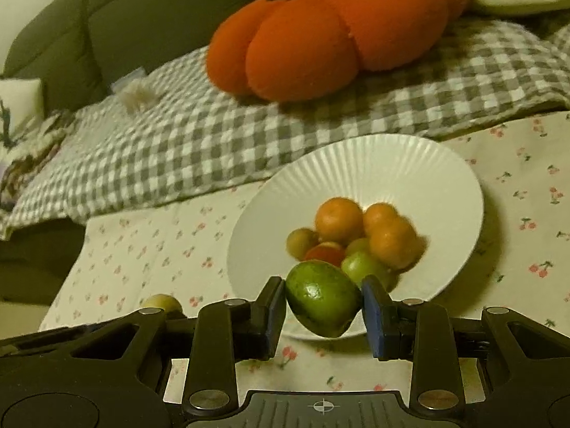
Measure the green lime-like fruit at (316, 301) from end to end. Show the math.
Physical size ≈ 2.3 cm
Endpoints: (300, 322), (341, 271)
Size in the image = sqrt((341 - 300)^2 + (322 - 271)^2) = 65 px
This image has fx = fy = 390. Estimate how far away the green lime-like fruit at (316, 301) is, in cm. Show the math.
Depth = focal length * physical size / size in the image = 390 * 2.3 / 65 = 13.8 cm
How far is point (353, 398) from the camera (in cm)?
5.8
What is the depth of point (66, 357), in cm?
6.0
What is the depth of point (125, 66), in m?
1.002
